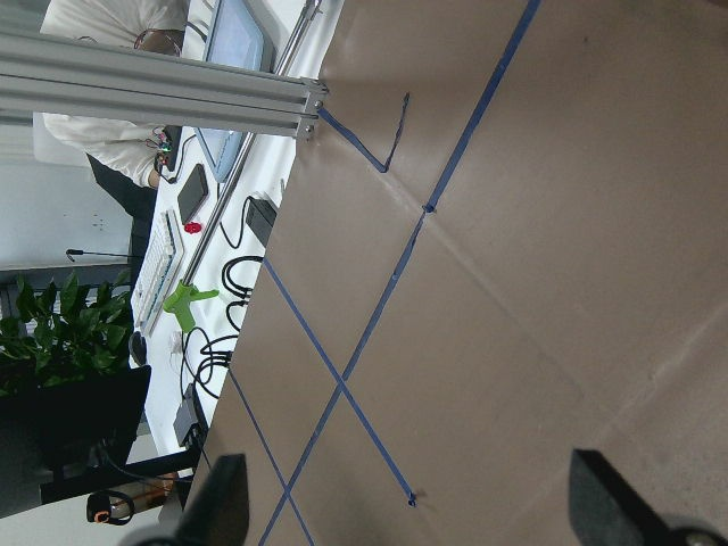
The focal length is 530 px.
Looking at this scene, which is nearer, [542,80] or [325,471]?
[542,80]

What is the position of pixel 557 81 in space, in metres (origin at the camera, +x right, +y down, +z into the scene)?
(0.139, -0.140, 0.385)

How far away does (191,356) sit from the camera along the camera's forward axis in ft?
4.08

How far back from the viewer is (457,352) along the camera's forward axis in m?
0.48

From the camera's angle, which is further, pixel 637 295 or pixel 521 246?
pixel 521 246

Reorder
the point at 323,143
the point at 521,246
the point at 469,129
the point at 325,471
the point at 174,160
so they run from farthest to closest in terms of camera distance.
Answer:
the point at 174,160 → the point at 325,471 → the point at 323,143 → the point at 469,129 → the point at 521,246

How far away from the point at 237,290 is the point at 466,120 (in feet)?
1.99

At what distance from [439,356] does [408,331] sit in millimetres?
46

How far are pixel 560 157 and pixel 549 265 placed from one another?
80mm

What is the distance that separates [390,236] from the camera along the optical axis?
54.3cm

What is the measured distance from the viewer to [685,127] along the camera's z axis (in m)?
0.32

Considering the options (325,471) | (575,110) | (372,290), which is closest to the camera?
(575,110)

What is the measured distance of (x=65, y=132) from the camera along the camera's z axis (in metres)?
1.53

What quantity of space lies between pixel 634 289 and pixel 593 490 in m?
0.26

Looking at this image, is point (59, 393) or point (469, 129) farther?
point (59, 393)

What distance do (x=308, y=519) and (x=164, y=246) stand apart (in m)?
0.80

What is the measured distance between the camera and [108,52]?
1.531 ft

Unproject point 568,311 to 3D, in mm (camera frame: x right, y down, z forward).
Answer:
(149, 28, 391)

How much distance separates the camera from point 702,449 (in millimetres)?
325

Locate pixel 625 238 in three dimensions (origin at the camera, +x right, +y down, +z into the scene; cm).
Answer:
(17.3, -2.3, 35.4)

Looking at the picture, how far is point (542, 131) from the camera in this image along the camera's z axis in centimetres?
39.8

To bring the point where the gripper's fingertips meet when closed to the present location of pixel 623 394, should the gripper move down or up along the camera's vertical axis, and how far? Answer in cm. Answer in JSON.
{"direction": "down", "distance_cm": 2.5}

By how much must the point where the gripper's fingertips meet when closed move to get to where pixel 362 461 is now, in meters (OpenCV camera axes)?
(-0.017, 0.160, 0.452)

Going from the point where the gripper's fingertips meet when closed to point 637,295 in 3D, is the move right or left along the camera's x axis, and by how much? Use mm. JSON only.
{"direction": "right", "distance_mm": 168}

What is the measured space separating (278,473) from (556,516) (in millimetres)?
480

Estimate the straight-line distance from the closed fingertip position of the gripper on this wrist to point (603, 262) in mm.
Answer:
266

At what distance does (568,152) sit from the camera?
382 mm
